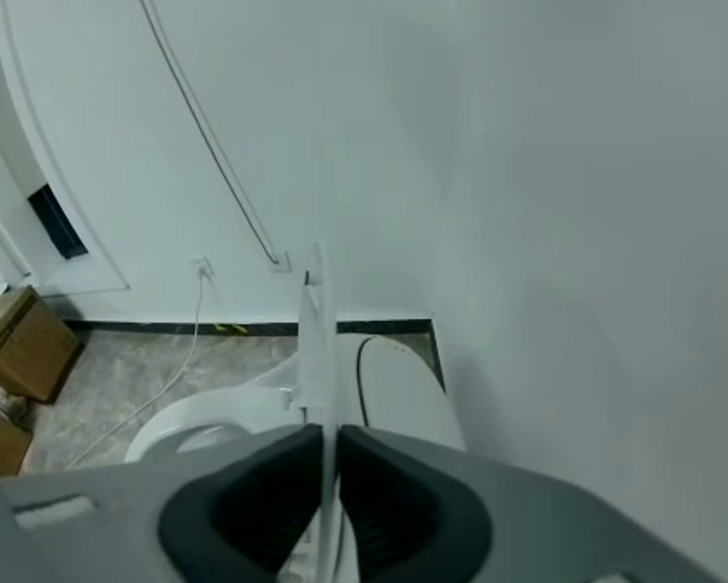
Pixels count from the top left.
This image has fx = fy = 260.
Prompt: Of pixel column 423, row 183 and pixel column 521, row 137, which has the smaller depth?
Response: pixel column 521, row 137

Prompt: What depth would a depth sensor at the camera report for pixel column 175, row 276? (Unit: inches)
Response: 38.5

Prompt: Taking depth into account, what's the distance between pixel column 423, row 183 and pixel column 175, row 276? (Unit: inches)
Response: 42.1

Prompt: How far away from the viewer does pixel column 118, row 454 sit? (Unit: inches)
Response: 27.8

Prompt: Can you tell me which is farther away, pixel column 233, row 199 or pixel column 530, row 149?
Response: pixel column 233, row 199

Prompt: What distance separates pixel column 244, row 178 from the camera? (Unit: inches)
Response: 28.4

